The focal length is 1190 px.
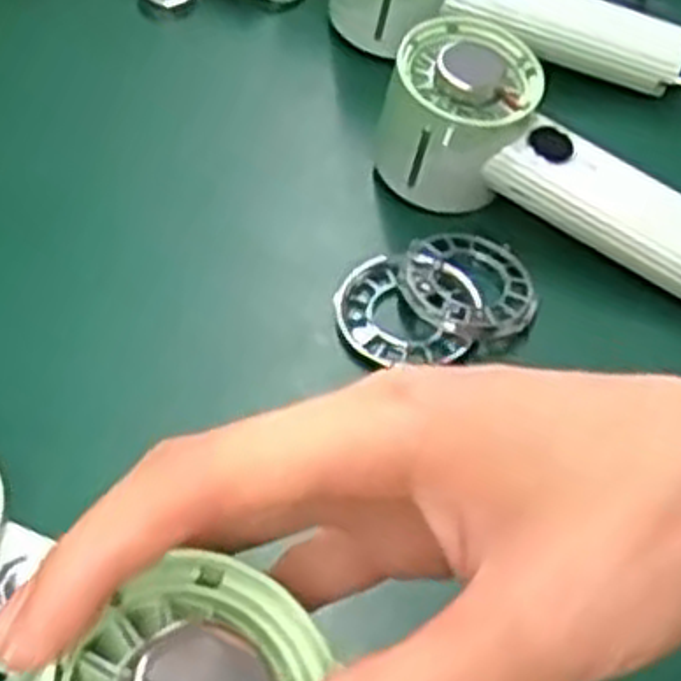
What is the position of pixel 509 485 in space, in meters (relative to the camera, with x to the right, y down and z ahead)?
(0.032, 0.027, 0.224)

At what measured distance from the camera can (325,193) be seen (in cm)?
54.4

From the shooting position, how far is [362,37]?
0.582 meters

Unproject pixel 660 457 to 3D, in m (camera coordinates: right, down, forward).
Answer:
(0.062, 0.022, 0.228)

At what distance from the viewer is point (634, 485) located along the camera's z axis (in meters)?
0.223

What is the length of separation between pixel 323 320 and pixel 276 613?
0.243 meters

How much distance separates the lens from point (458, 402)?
0.231 meters

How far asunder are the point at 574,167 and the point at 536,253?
40 millimetres

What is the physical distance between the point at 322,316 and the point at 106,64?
0.205 metres

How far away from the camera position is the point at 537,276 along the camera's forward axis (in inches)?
19.87

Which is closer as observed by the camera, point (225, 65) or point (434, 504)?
point (434, 504)

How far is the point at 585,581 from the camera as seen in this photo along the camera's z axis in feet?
0.713

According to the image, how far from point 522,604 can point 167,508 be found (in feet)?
0.221

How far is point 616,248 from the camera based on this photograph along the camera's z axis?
0.496 meters

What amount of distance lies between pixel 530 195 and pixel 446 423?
0.954 ft

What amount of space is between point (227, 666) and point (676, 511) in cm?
9.2

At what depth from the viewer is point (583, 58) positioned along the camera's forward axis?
1.862ft

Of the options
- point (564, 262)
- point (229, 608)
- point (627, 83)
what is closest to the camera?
point (229, 608)

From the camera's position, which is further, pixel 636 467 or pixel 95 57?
pixel 95 57

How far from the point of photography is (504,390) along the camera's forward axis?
0.237 metres

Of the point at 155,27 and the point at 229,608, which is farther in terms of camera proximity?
the point at 155,27

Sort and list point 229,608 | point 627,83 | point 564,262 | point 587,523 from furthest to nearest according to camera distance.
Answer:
point 627,83
point 564,262
point 229,608
point 587,523

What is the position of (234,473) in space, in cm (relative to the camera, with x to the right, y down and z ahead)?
(-2.0, 2.5, 22.6)
